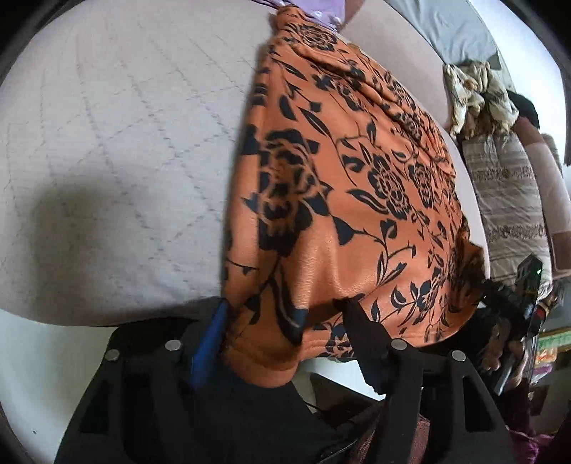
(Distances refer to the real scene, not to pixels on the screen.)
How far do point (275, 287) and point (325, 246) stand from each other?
0.106 feet

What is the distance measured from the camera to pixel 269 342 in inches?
3.93

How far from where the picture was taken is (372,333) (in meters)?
0.081

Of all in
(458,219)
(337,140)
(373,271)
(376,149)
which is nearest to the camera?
(373,271)

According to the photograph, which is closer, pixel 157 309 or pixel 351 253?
pixel 157 309

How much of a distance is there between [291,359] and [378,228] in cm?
11.4

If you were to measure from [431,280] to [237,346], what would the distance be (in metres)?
0.206

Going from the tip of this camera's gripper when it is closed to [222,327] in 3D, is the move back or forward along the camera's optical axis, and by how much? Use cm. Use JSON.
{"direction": "back", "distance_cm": 3.7}

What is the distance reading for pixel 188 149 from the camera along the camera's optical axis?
0.105 meters

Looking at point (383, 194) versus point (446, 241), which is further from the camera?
point (446, 241)

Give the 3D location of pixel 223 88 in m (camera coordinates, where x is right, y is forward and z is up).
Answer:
(-0.044, 0.124, 0.113)

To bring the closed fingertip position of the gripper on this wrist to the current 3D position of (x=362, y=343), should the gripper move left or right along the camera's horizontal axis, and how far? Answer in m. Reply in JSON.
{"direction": "right", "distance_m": 0.033}

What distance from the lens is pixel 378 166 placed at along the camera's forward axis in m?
0.190

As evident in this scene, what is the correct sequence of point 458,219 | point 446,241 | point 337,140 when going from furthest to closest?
point 458,219 → point 446,241 → point 337,140

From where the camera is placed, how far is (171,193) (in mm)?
99

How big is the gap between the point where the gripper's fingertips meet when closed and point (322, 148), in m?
0.111

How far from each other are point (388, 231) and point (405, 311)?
7.4 centimetres

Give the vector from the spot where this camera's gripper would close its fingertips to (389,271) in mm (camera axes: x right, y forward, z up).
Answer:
(79, 19, 15)

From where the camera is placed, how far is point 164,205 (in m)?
0.097

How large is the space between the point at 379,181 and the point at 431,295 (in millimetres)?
136

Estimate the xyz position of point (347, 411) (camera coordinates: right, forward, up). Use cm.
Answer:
(13.4, 35.0, -35.1)

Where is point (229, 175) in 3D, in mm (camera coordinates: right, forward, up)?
(-31, 116, 39)

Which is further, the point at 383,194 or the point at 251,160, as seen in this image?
the point at 383,194

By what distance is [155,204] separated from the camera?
0.094 meters

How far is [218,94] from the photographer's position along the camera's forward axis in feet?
0.396

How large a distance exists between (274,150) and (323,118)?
0.070 metres

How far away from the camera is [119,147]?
84 mm
